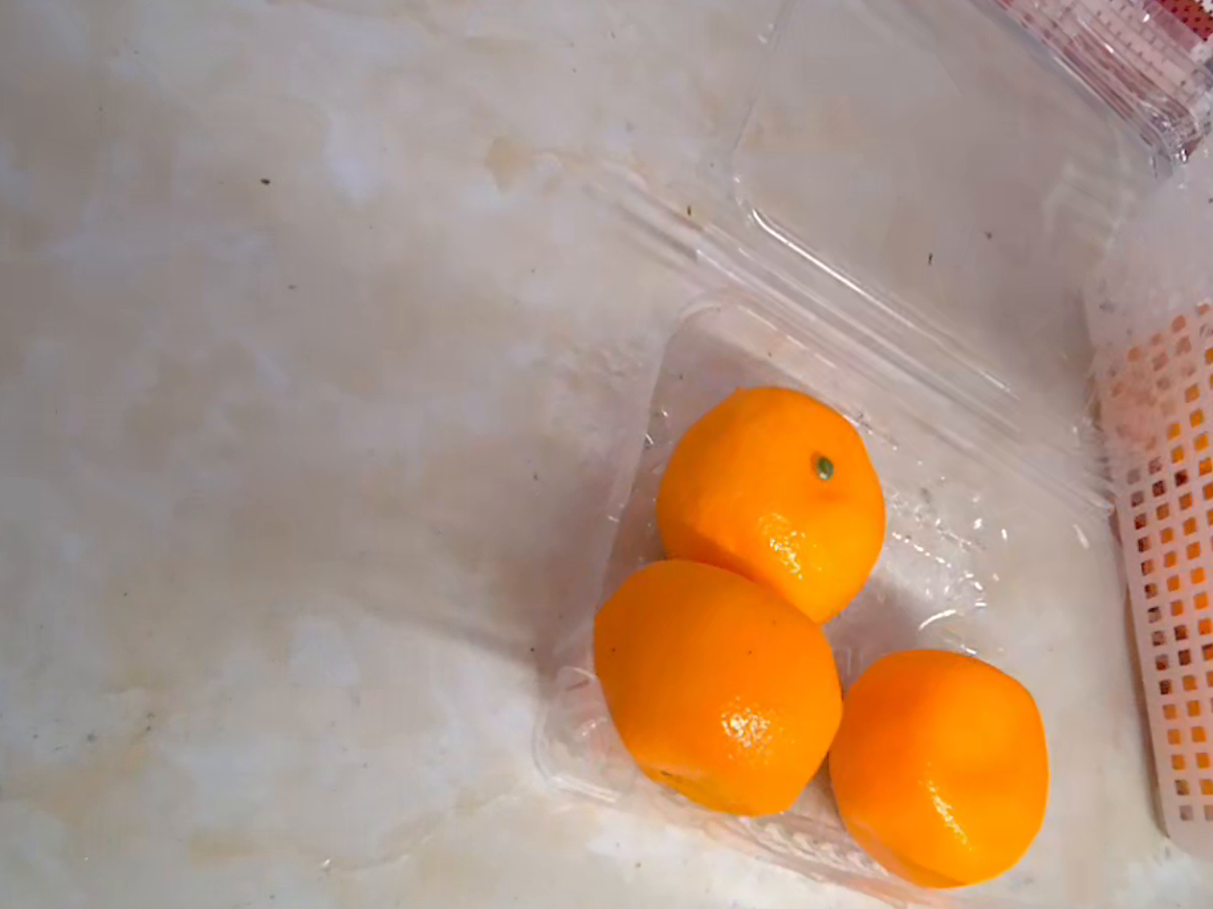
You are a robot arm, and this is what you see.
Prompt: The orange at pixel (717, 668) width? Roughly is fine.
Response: 7cm

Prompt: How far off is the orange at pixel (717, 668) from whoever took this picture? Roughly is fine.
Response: 23cm

